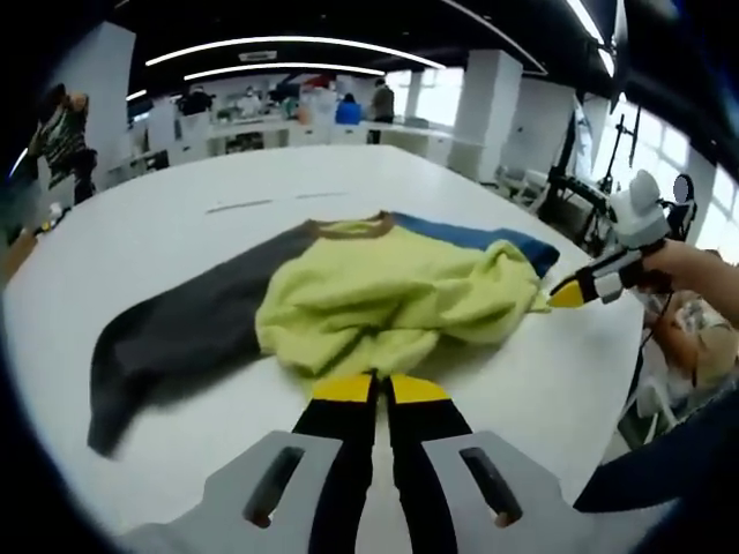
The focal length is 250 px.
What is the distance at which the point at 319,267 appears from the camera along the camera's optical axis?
0.242 meters

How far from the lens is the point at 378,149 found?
92.8 centimetres

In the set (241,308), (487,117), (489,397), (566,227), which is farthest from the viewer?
(487,117)

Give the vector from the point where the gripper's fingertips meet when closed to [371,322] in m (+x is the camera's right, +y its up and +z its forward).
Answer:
(-0.004, 0.013, 0.061)

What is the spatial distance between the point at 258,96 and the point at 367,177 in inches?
211.29

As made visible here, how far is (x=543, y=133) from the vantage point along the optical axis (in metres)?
2.944

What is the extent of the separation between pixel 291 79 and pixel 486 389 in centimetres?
601.4

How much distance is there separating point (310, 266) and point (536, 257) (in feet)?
0.993

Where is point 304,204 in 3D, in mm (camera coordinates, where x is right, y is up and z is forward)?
(-133, 120, 404)

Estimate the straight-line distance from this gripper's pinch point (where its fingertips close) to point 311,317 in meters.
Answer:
0.086

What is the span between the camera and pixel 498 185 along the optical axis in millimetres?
3113

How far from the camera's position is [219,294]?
0.206 m

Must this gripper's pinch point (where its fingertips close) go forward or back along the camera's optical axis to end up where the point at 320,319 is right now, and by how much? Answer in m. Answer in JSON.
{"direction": "forward", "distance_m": 0.066}

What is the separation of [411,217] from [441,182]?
30.7cm

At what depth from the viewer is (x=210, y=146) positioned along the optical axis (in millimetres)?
1645

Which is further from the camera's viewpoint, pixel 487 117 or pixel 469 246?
pixel 487 117

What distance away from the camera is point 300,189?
0.458 m

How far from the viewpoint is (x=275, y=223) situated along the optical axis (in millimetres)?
343

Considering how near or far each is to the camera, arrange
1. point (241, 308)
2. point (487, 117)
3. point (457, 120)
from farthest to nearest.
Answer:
point (457, 120)
point (487, 117)
point (241, 308)

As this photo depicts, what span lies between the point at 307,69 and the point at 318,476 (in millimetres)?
6109

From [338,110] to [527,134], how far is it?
3311 mm

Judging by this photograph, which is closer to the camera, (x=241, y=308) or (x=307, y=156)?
(x=241, y=308)

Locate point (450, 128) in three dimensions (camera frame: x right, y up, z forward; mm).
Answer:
(1299, 2653, 3796)

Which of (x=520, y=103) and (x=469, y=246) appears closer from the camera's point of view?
(x=469, y=246)

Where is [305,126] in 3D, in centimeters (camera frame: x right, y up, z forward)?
(-69.1, 136.2, 190.0)

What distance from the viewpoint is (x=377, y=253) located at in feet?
0.982

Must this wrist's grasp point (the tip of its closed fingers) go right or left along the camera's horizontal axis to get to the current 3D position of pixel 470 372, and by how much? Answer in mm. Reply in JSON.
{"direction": "right", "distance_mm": 77}
